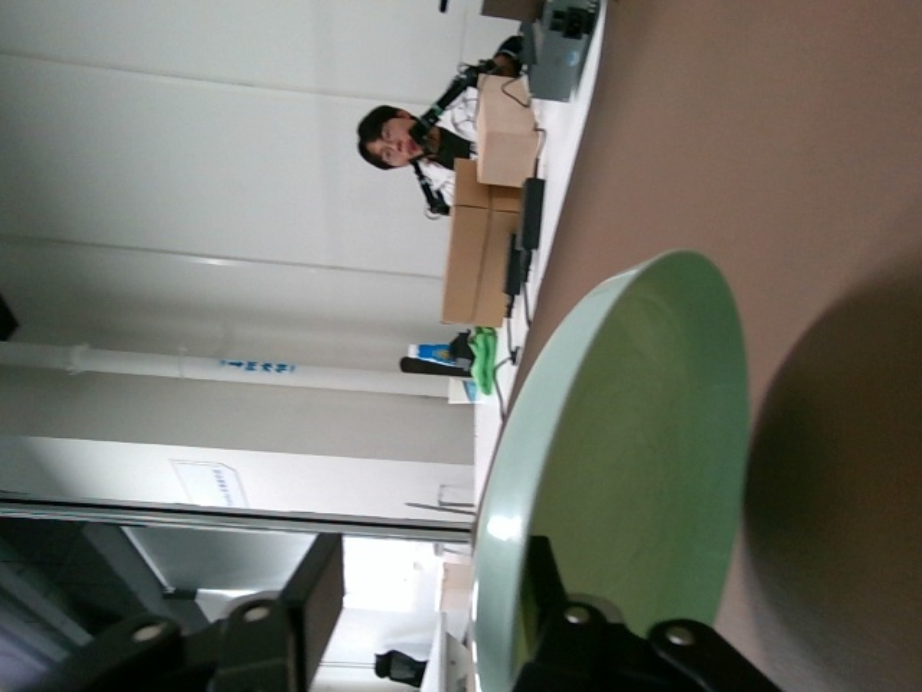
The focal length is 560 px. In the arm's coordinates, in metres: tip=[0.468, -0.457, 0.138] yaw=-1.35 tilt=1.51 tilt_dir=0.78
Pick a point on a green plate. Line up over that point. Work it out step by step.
Green plate: pixel (620, 462)
Going straight down, the gripper lands at: (891, 585)
Gap right in the picture ~ -0.003 m
Gap up in the picture ~ 0.047 m
Picture right, in the arm's axes = (cos(yaw), sin(yaw)) = (cos(-1.35), sin(-1.35)) = (0.219, -0.976)
Picture up, in the arm's axes = (-sin(yaw), cos(yaw)) = (0.976, 0.219)
Move = gap right * picture right + gap up * picture up = -0.003 * (0.219, -0.976) + 0.047 * (0.976, 0.219) = (0.045, 0.013) m
New position = tip + move = (0.468, -0.457) + (0.045, 0.013) = (0.513, -0.444) m
Distance to move = sqrt(0.045**2 + 0.013**2) = 0.047 m
Lined up already (within 0.02 m)? 0.047 >= 0.02, so no
